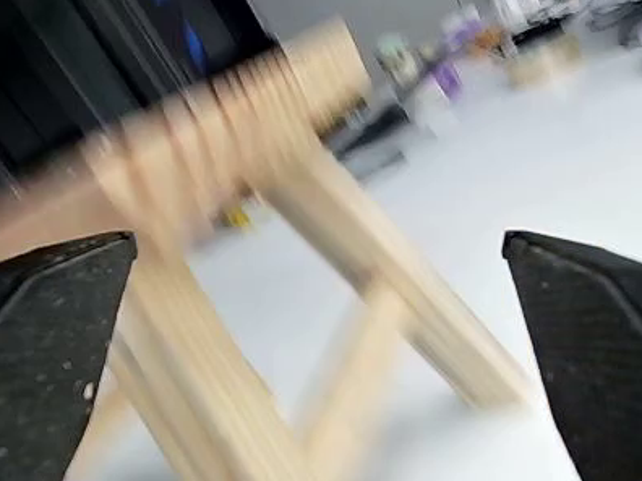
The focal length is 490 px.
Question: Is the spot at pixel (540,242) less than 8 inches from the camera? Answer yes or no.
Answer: Yes

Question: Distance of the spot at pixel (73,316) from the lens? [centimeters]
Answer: About 8.0 centimeters.

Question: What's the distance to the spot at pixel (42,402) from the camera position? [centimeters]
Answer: Maybe 7.2 centimeters.

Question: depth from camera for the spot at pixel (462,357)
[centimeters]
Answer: It's 26.6 centimeters away.

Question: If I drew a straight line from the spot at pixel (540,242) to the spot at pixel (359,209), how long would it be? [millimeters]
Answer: My estimate is 143 millimeters.

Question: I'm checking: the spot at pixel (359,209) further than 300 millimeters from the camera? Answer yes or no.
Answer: No

